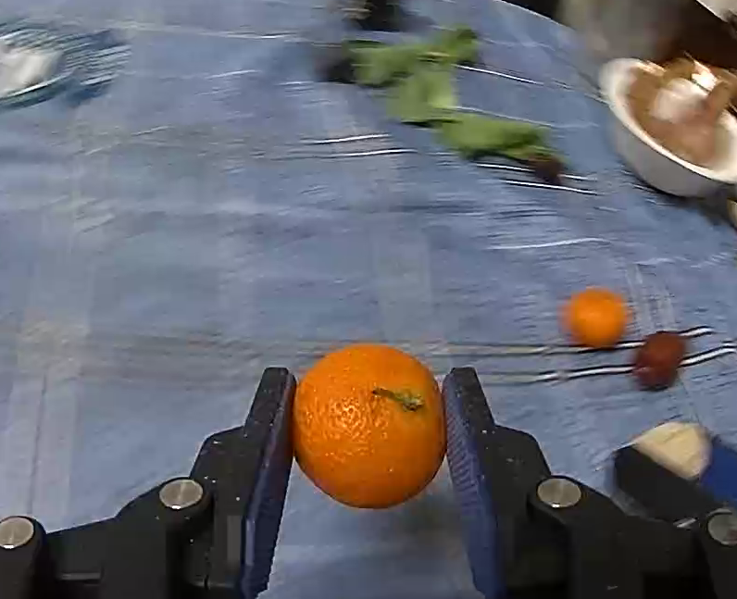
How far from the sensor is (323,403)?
11.9 cm

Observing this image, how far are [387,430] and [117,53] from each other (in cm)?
34.7

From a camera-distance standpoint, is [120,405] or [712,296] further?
[712,296]

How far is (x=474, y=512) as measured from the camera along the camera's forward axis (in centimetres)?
8.6

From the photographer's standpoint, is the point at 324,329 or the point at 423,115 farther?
the point at 423,115

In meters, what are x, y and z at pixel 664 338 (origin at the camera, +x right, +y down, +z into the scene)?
(0.156, 0.024, 0.274)

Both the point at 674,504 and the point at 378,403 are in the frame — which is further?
the point at 674,504

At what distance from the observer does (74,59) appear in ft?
1.061

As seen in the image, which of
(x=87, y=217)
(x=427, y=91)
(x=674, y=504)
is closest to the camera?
(x=674, y=504)

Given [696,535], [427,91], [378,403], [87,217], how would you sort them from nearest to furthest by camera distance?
[696,535]
[378,403]
[87,217]
[427,91]

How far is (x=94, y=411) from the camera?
190 millimetres

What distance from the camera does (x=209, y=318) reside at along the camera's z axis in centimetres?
23.3

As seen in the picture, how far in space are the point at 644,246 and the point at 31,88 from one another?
0.417 meters

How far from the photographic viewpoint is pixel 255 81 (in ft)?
1.175

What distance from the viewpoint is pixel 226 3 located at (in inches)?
16.97

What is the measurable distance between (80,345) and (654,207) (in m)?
0.398

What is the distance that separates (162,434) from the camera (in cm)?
19.4

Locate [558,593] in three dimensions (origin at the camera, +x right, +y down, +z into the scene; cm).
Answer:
(2.6, 4.1, 6.8)

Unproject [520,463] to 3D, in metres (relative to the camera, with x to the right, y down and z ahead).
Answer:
(0.025, 0.027, 0.089)

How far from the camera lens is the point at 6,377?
185 mm

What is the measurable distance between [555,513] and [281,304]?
0.187 meters

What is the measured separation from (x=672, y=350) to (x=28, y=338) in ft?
0.993

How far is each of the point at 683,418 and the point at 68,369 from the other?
295mm
